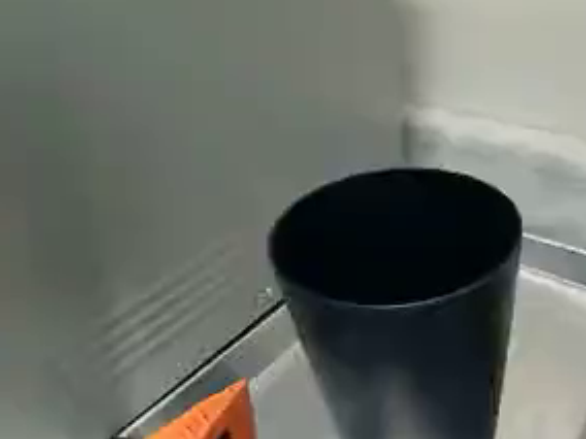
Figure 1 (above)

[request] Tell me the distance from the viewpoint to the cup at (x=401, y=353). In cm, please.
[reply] 14.6
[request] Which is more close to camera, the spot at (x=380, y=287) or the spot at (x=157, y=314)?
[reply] spot at (x=380, y=287)
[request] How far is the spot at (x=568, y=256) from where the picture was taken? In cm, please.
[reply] 35.9
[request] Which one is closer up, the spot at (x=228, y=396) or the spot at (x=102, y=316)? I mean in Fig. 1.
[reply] spot at (x=228, y=396)
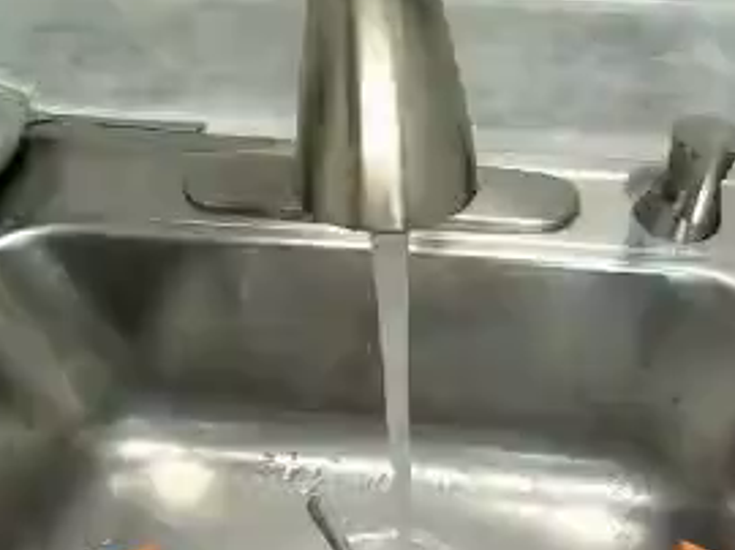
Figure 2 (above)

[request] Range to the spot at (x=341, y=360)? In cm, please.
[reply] 47.5
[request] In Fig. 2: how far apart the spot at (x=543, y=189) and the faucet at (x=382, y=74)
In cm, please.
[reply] 27.5
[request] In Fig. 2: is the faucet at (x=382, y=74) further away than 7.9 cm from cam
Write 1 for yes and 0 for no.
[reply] 1
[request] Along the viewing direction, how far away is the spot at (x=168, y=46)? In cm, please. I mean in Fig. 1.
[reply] 25.5
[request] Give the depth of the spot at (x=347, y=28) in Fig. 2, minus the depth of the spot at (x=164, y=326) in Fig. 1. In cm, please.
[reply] -10.5
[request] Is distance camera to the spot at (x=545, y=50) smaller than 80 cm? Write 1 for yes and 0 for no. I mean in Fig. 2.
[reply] 1
